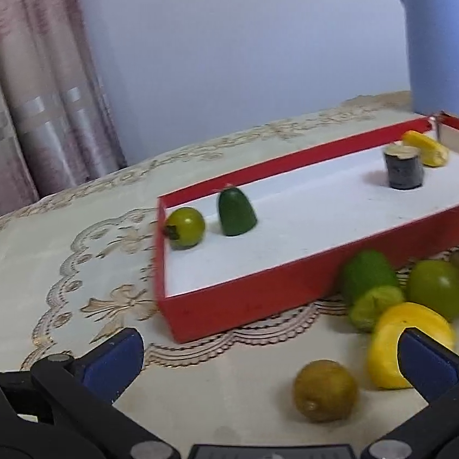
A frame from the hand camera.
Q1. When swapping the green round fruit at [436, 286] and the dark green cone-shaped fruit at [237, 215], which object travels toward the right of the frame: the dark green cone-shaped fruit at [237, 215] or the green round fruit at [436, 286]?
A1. the dark green cone-shaped fruit

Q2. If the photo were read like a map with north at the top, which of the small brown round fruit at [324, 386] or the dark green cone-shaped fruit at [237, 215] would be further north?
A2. the dark green cone-shaped fruit

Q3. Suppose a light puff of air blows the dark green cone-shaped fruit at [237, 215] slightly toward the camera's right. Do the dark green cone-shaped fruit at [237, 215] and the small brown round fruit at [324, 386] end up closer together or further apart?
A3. closer together

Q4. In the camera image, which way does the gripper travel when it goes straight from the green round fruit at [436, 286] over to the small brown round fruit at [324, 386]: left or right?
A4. left

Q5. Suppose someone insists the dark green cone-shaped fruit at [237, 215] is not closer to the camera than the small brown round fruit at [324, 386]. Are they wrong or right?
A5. right

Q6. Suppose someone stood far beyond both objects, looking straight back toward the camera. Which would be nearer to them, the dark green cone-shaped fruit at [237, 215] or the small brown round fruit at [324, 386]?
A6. the dark green cone-shaped fruit

